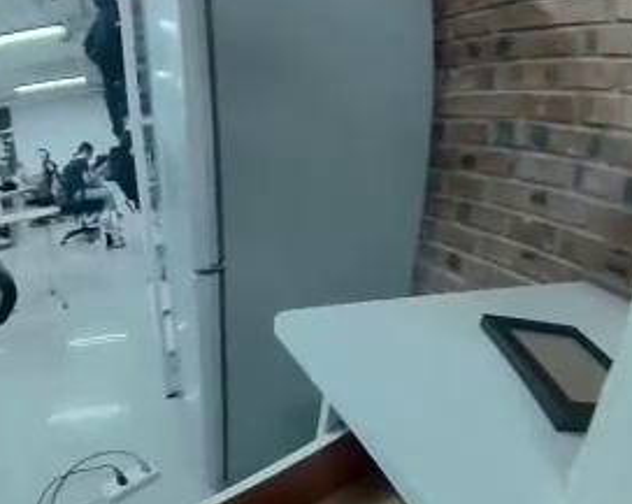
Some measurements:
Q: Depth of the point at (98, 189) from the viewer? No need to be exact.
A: 371 centimeters
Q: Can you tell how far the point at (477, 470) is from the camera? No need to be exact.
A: 18 centimeters
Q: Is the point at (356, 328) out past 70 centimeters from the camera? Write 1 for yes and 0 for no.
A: 0
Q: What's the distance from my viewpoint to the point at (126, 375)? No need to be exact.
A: 129 centimeters
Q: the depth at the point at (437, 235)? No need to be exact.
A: 93 centimeters
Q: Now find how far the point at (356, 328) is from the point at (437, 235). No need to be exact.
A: 66 centimeters
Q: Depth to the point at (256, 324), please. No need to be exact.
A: 74 centimeters
